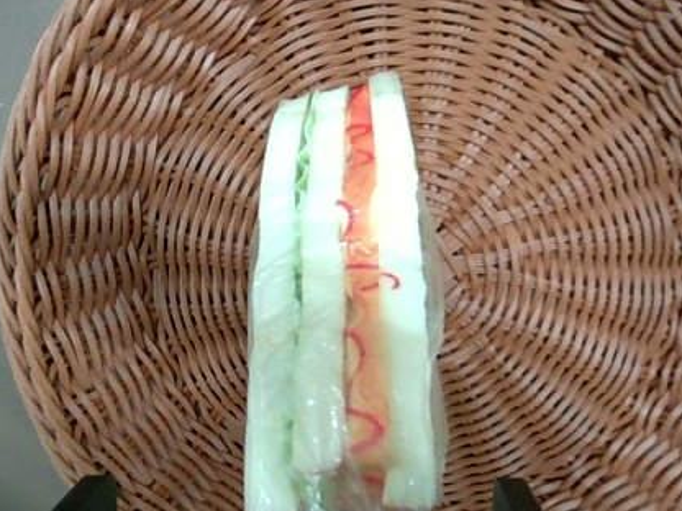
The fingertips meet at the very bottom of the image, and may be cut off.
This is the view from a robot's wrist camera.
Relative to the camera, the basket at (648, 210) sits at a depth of 24.6 cm.
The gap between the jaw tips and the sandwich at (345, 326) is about 4.2 cm.
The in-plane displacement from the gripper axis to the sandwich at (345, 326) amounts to 0.9 cm right and 3.9 cm up.
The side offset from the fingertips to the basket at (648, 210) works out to 12.6 cm right.
